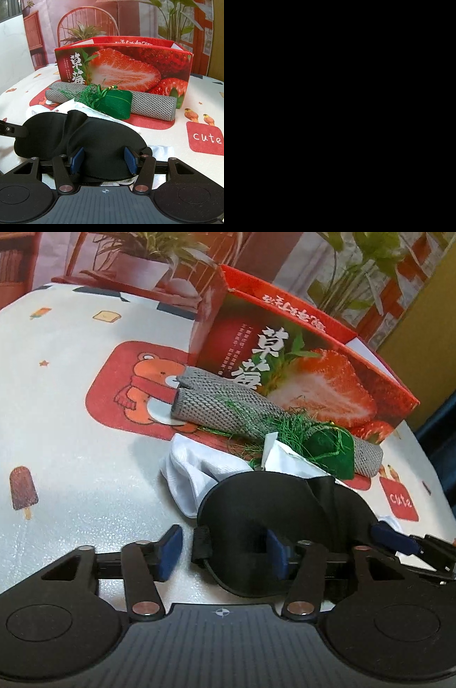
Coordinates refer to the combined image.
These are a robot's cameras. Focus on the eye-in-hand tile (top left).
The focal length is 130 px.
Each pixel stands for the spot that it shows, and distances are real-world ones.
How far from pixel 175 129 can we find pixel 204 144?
0.07 metres

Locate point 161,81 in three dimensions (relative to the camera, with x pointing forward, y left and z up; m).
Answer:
(0.242, -0.101, 0.062)

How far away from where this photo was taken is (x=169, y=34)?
0.52 meters

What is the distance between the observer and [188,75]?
21.4 cm

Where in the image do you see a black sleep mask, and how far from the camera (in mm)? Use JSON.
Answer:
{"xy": [93, 136], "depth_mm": 155}

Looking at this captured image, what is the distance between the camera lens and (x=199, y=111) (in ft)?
0.84

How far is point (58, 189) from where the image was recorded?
0.166 ft

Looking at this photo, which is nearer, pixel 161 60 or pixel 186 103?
pixel 161 60

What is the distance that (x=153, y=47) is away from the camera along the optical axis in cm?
20.6

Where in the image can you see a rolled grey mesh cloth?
(153,105)

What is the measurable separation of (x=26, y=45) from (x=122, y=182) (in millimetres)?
1318

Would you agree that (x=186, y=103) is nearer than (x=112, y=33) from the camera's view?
Yes

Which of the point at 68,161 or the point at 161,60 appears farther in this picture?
the point at 161,60

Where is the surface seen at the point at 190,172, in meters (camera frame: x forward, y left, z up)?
(0.065, -0.052, -0.038)

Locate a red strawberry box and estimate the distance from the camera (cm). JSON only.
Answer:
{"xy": [127, 69], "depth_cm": 24.9}

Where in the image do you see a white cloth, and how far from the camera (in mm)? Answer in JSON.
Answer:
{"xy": [162, 150], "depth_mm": 166}

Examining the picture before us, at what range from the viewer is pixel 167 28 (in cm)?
49.9

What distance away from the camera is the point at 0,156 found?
17.1cm

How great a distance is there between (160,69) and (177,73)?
0.04 m

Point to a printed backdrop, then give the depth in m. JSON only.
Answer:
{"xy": [93, 20], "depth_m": 0.584}

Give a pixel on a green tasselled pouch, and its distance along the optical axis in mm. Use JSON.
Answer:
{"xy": [115, 104], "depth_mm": 213}

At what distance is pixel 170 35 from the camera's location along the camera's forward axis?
51.5cm

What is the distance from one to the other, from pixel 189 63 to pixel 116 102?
162 mm
